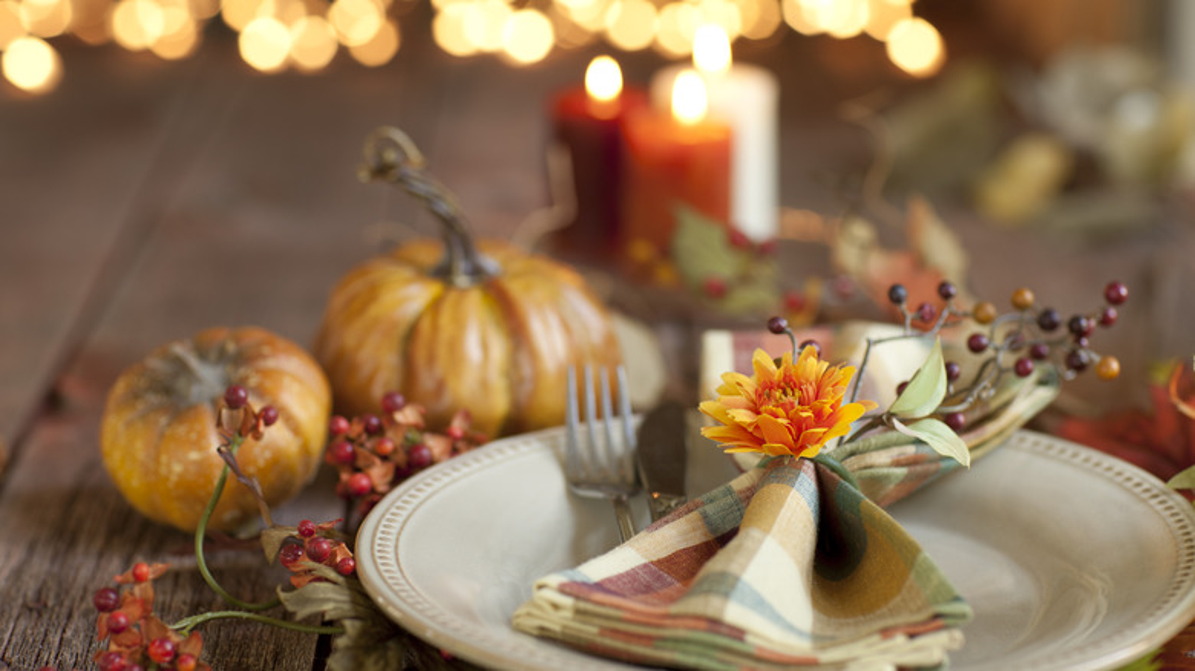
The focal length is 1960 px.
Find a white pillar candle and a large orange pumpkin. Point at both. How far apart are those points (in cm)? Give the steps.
White pillar candle: at (748, 130), depth ≈ 105.1 cm
Large orange pumpkin: at (458, 319), depth ≈ 78.9 cm
Gap in the image plane ≈ 17.1 cm
Depth gap = 105.1 - 78.9 = 26.2 cm
Total distance = sqrt(gap in the image plane^2 + depth gap^2) = sqrt(17.1^2 + 26.2^2) = 31.3 cm
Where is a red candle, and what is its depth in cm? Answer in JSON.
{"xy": [595, 153], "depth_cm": 103.8}
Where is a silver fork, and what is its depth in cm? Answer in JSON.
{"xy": [602, 451], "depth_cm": 72.5}
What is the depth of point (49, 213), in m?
1.145
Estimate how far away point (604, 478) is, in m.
0.711
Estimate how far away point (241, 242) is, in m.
1.100
